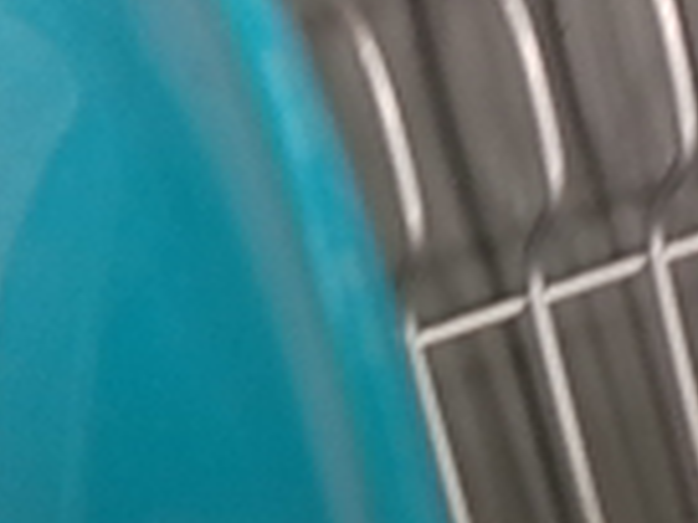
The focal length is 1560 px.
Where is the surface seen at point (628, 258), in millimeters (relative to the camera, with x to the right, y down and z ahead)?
(66, -1, 370)

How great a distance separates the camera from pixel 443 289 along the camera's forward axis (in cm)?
36.7

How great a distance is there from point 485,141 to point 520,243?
26mm

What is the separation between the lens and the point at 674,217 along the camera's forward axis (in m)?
0.377

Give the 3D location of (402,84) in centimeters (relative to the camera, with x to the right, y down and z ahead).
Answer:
(1.2, -4.0, 36.3)

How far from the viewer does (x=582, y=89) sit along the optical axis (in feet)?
1.214

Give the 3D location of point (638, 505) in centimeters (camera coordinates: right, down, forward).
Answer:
(7.1, 5.9, 37.8)

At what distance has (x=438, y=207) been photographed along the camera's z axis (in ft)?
1.201

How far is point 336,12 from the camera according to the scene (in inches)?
12.84

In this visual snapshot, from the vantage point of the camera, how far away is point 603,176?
373 mm

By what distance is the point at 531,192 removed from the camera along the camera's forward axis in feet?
1.219

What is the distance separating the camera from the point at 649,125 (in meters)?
0.371

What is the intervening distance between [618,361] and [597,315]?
0.013 m

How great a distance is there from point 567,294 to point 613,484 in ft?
0.162

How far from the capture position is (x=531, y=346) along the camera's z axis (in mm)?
372
